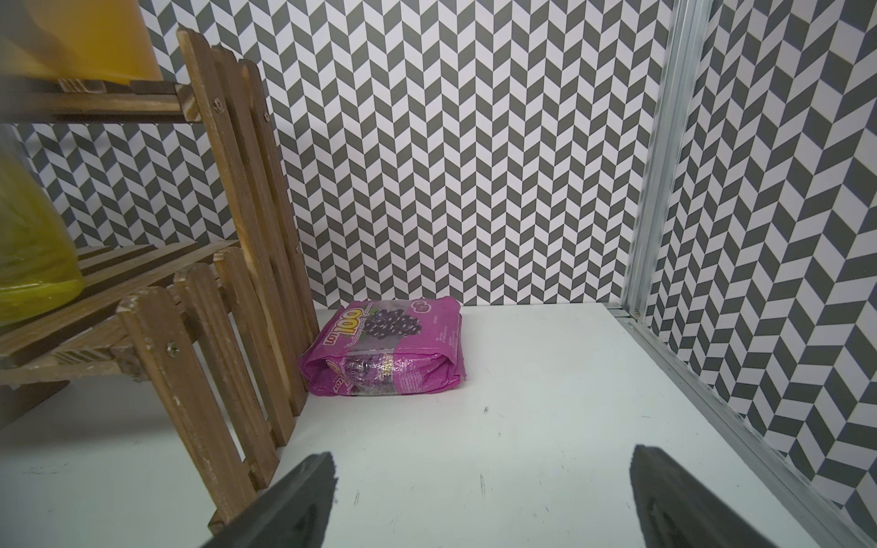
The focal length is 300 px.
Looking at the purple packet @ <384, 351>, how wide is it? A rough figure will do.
0.17 meters
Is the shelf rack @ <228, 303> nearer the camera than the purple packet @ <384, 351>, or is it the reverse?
the shelf rack
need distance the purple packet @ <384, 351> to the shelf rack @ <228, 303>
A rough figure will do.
0.14 meters
